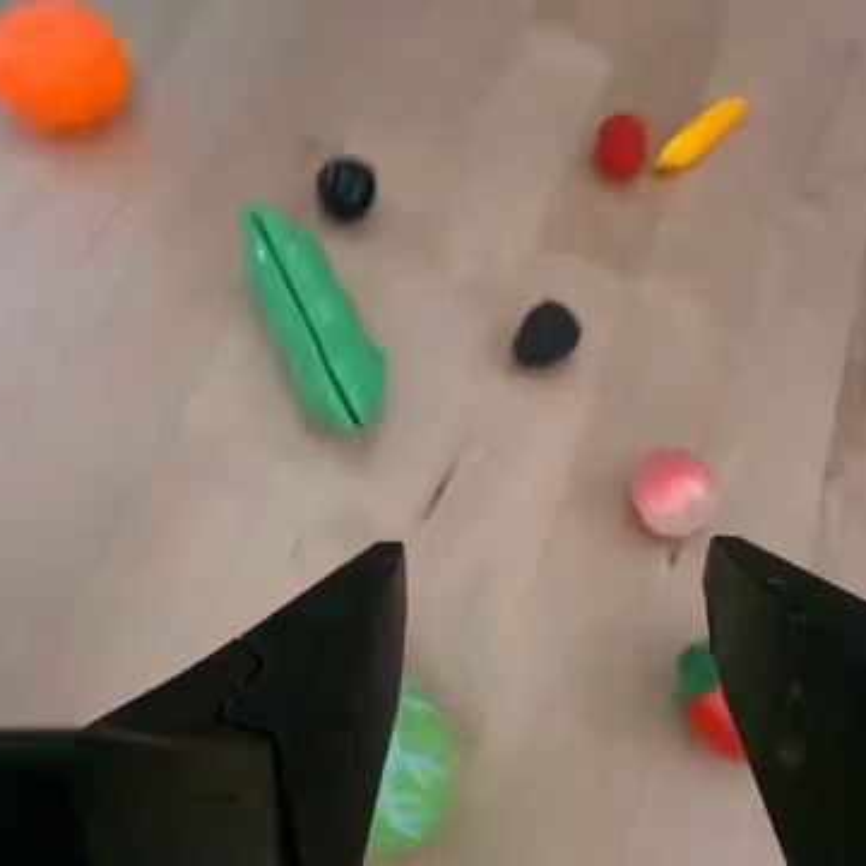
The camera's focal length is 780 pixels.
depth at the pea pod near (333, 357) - 26.0 centimeters
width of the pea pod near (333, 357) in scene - 2.8 centimeters
